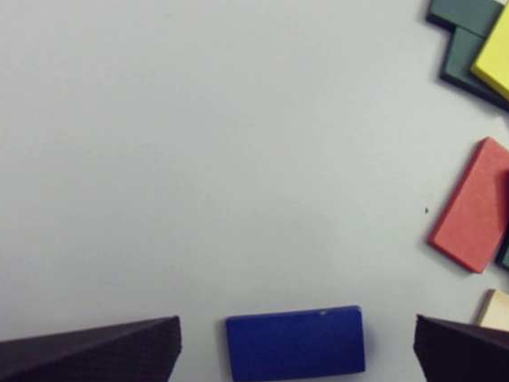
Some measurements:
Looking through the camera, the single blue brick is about 0.123m away.
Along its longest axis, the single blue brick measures 0.042m.
